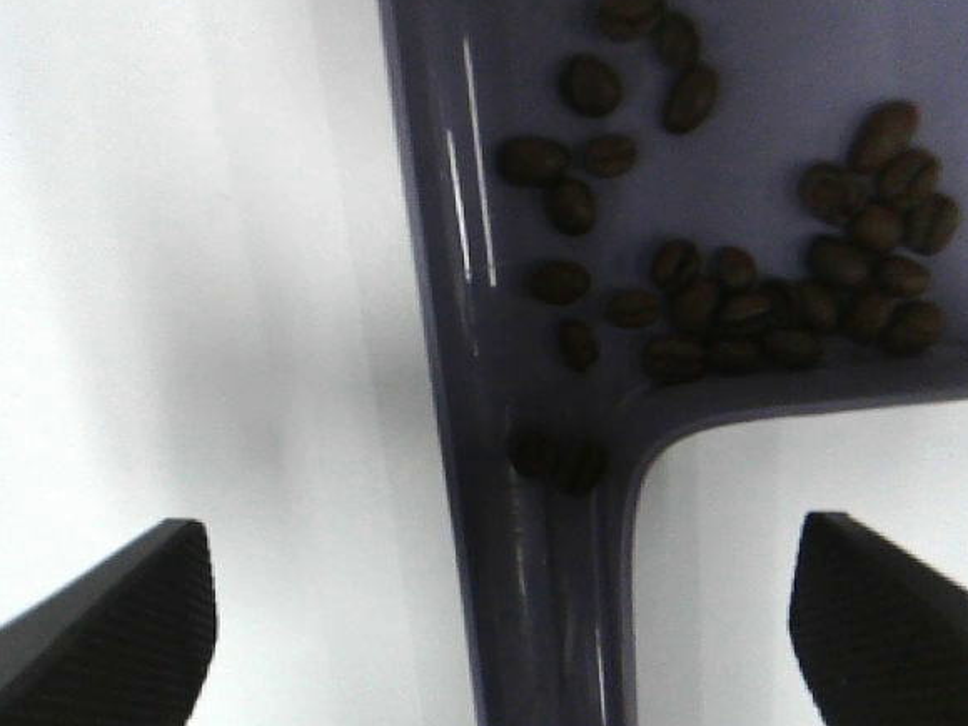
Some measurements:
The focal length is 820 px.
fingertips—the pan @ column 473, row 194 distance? ~63mm.
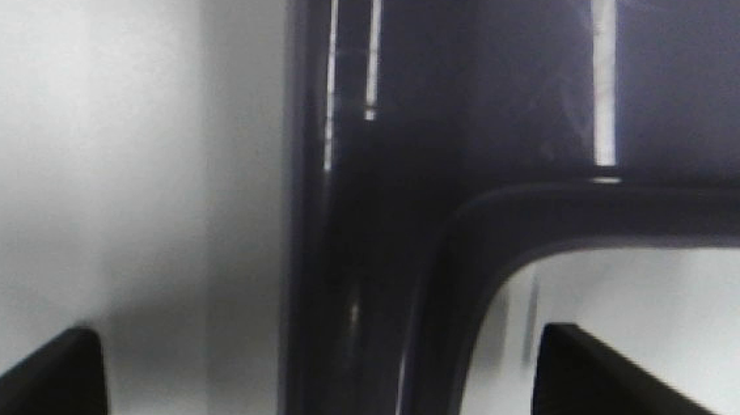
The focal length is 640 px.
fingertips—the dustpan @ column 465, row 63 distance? ~62mm.
